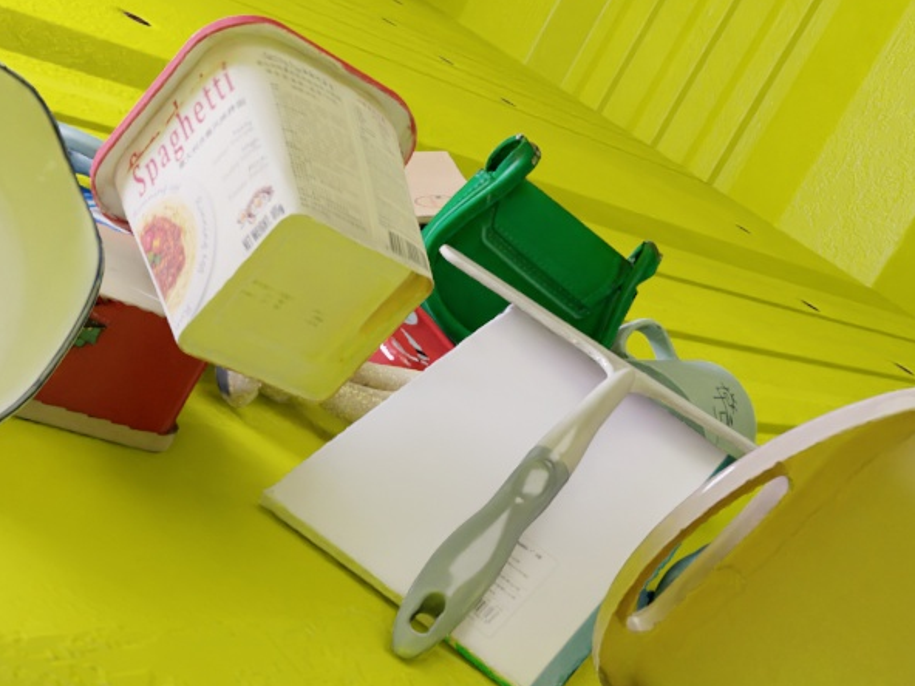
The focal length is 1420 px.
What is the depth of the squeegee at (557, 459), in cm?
63.2
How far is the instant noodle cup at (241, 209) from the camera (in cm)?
58.0
